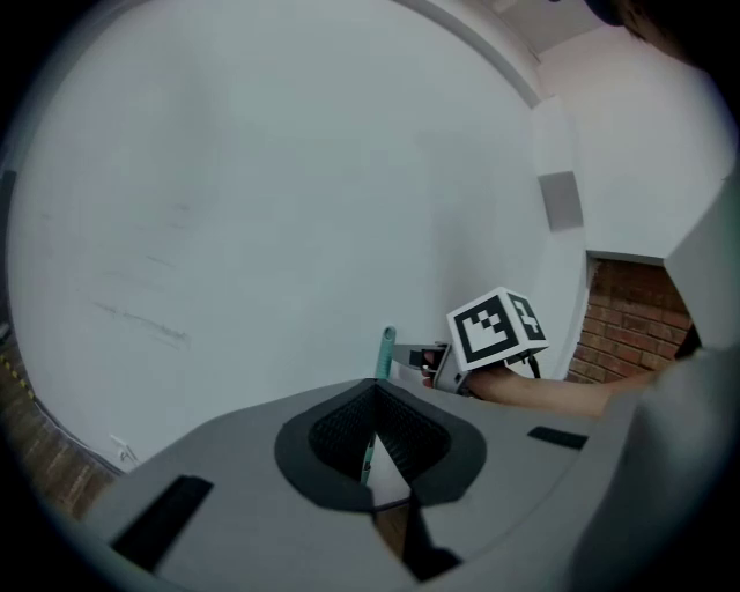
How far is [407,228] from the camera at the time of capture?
30.0 cm

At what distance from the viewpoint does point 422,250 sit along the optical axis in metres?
0.32

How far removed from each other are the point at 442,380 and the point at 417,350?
6.1 centimetres

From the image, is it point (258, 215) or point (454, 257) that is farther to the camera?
point (454, 257)

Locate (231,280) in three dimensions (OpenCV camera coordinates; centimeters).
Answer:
(-21.3, -2.2, 22.4)

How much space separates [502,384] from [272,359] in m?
0.33

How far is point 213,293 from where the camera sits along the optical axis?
0.710 feet

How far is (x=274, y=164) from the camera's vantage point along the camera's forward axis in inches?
8.24

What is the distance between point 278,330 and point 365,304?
0.15m

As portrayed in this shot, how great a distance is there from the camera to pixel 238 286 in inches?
9.02

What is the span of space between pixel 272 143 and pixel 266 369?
1.227ft

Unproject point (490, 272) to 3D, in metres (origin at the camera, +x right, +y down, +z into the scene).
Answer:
(0.307, -0.058, 0.399)

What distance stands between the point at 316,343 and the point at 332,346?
2.9 cm

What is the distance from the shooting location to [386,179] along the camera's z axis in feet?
0.89

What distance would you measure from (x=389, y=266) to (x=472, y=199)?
0.26 m

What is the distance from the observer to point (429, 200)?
304 millimetres

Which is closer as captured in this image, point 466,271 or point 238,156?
point 238,156

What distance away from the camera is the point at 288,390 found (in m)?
0.28

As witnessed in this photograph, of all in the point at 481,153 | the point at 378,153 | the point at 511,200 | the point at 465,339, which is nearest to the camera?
the point at 465,339

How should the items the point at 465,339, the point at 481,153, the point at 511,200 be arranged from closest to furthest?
the point at 465,339
the point at 481,153
the point at 511,200

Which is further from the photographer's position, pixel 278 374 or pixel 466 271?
pixel 466 271

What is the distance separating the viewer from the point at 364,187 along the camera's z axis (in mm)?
262

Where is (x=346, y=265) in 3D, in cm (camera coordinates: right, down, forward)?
(-4.2, -4.8, 27.8)
